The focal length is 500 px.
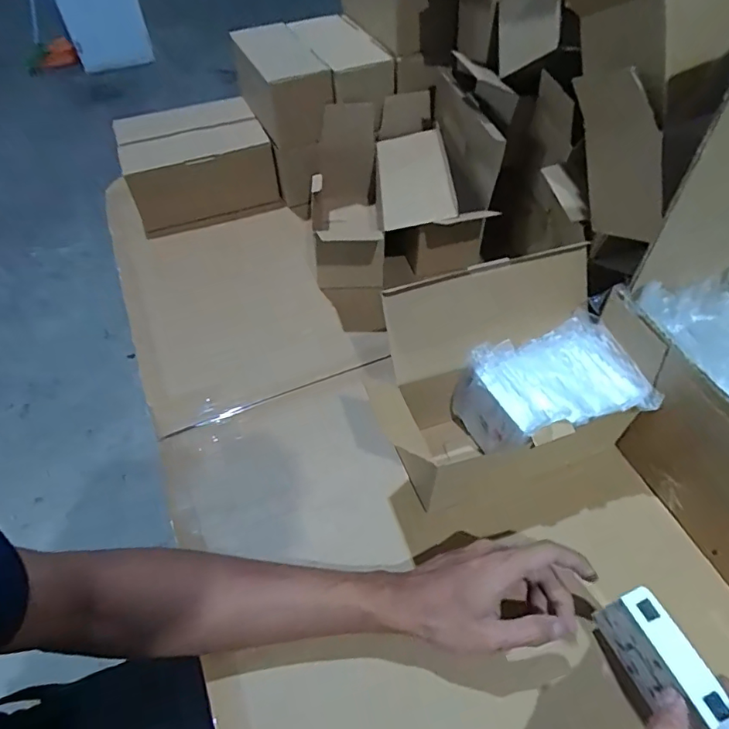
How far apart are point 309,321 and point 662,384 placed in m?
0.55

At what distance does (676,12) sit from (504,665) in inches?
19.99

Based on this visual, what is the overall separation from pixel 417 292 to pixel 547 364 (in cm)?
14.0

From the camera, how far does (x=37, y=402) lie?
5.036ft

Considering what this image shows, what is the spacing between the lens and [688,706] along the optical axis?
12.28 inches

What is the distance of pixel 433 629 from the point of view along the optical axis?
383mm

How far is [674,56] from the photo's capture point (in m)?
0.37

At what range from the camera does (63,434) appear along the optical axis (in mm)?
1471

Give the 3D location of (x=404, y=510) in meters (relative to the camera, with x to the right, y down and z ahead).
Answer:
(0.039, 0.144, 0.500)

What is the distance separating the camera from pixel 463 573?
39.4 centimetres

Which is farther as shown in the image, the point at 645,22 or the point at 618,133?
the point at 618,133

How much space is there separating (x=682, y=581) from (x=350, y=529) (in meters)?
0.30

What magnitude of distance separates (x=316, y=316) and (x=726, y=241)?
570 millimetres

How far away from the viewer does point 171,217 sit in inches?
30.09

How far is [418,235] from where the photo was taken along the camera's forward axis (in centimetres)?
65.3

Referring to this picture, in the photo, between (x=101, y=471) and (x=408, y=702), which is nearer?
(x=408, y=702)

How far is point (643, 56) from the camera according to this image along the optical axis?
379 millimetres

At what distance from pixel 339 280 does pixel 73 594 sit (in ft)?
1.53

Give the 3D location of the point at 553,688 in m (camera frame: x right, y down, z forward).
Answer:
(0.149, 0.256, 0.399)

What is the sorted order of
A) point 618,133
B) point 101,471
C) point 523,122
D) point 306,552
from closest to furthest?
point 618,133
point 306,552
point 523,122
point 101,471

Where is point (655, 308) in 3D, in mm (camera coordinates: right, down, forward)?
(259, -50, 448)

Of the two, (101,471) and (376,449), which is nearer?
(376,449)

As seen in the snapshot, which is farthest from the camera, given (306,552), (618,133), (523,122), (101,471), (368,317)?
(101,471)
